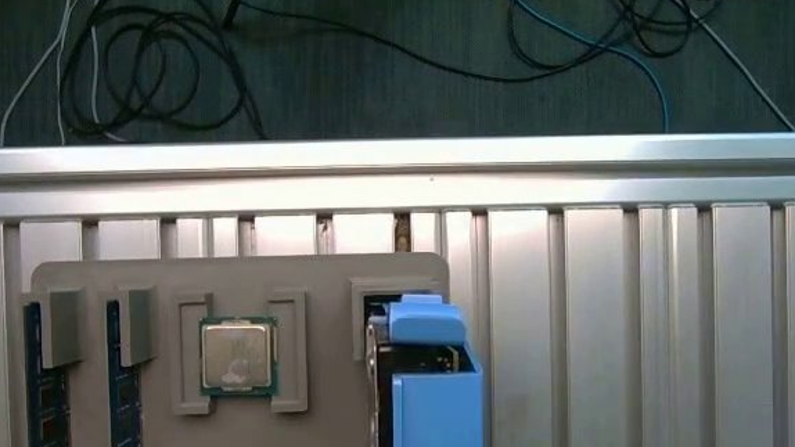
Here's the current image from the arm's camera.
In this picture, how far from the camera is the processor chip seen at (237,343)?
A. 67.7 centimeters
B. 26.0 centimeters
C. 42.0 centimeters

B.

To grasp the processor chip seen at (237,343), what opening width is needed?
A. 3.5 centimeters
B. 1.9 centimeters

A.

